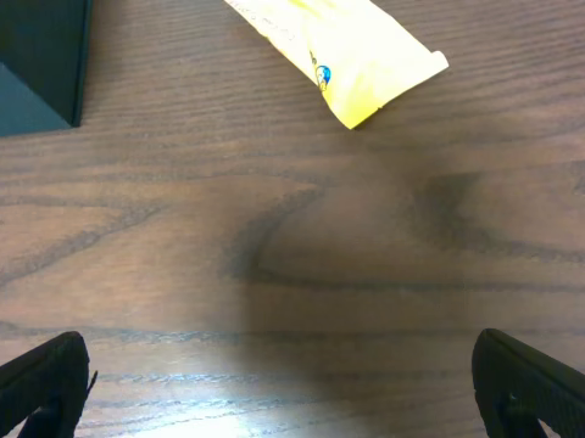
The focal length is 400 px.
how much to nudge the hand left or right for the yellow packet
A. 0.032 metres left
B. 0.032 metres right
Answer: B
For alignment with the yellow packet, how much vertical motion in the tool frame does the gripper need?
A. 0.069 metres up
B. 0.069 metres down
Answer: A
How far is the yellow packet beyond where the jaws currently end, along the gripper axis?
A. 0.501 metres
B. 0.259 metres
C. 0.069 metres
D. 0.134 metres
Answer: D
